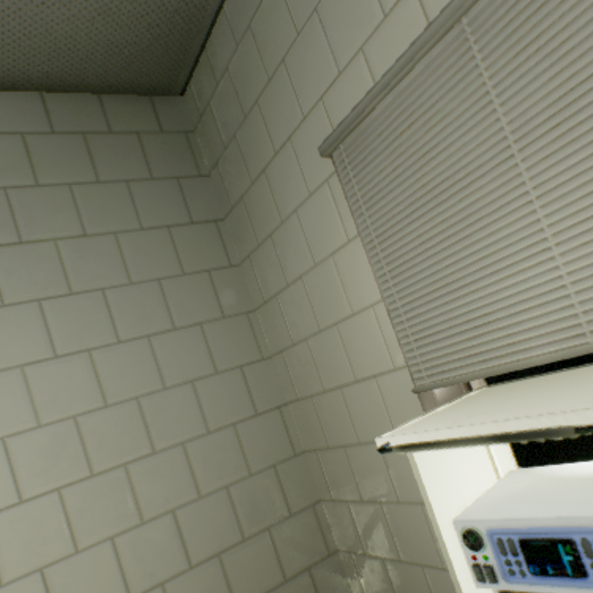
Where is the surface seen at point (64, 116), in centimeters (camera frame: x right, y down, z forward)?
(-106, -81, 246)

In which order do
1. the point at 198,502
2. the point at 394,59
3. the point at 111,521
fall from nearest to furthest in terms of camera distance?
the point at 394,59, the point at 111,521, the point at 198,502

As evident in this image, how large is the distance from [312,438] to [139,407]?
2.61 feet

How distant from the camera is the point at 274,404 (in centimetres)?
247

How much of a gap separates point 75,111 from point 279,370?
1.55 m

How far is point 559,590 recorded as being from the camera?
73cm

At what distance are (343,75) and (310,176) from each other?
39 centimetres

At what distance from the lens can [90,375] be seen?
2.14 metres

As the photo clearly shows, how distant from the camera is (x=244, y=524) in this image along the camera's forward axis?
222 centimetres

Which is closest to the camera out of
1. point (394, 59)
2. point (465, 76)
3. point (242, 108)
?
point (465, 76)

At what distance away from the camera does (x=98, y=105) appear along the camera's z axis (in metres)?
2.56

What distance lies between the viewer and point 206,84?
256 centimetres

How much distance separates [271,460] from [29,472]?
39.3 inches

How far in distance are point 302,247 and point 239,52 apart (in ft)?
2.89

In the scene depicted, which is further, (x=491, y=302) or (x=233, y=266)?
(x=233, y=266)

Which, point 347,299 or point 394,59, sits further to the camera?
point 347,299

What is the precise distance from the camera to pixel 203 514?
216 centimetres

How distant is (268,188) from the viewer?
2277 mm

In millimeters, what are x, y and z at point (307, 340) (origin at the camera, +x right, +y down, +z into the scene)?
(54, 204, 2246)

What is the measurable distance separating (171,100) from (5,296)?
132 cm

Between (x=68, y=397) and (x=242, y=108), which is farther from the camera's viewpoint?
(x=242, y=108)

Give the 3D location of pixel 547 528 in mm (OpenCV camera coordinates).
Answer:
(384, 356, 726)

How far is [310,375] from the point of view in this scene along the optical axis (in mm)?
2280
